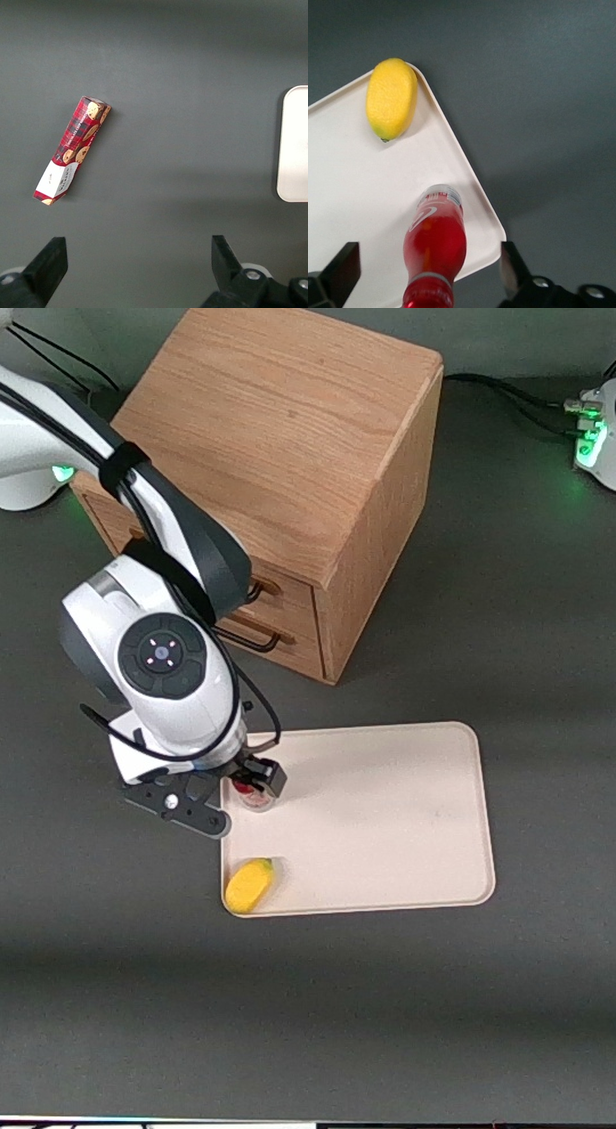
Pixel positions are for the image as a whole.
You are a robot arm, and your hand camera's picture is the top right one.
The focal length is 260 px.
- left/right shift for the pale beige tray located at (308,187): 15 cm to the left
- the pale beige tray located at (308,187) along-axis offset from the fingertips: 15 cm
